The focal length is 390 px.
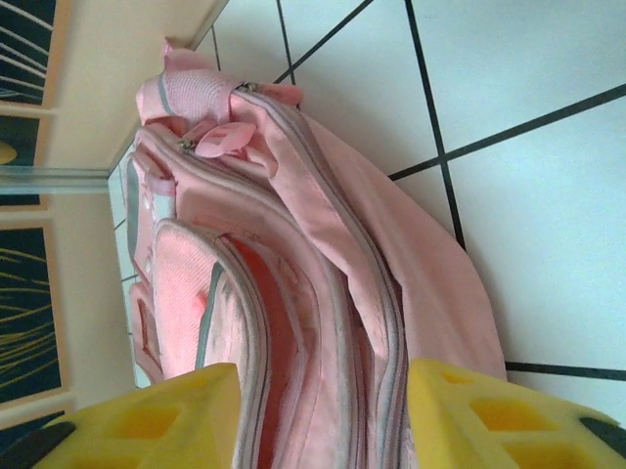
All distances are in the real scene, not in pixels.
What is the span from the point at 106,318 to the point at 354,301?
0.758 meters

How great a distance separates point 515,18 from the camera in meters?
0.157

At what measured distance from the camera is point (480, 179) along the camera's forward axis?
175 mm

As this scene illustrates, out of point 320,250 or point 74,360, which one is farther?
point 74,360

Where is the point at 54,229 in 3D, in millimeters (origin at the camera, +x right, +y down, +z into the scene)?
(-509, -19, 754)

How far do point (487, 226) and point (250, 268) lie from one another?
114 mm

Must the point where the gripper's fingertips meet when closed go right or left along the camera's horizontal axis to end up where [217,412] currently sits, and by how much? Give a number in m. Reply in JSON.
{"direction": "left", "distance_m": 0.021}

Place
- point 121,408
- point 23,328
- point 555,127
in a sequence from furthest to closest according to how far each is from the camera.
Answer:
point 23,328 > point 555,127 > point 121,408

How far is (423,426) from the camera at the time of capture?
0.082 m

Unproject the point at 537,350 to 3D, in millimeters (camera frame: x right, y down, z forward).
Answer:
(95, 47, 162)

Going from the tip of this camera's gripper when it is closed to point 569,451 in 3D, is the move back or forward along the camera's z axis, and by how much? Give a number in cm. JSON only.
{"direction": "back", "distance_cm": 3.6}

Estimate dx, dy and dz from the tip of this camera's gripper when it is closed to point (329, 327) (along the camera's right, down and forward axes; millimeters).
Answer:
(6, 7, 86)

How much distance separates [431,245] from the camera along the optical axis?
17.5 centimetres

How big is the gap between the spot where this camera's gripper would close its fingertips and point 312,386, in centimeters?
10.4

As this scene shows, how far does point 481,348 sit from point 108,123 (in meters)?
0.623

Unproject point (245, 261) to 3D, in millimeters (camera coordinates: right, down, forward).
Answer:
(-34, 11, 195)

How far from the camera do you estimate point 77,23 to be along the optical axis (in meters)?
0.380

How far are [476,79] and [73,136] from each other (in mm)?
650

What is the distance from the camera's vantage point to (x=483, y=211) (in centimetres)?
17.5

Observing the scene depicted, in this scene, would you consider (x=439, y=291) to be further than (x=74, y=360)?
No

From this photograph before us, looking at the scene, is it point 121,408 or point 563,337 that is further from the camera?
point 563,337

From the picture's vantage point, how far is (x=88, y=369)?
742 millimetres

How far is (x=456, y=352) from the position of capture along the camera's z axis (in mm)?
156

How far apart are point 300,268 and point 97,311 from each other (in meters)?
0.725

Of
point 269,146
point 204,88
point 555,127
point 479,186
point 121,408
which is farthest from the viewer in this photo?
point 204,88

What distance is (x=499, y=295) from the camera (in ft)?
0.567
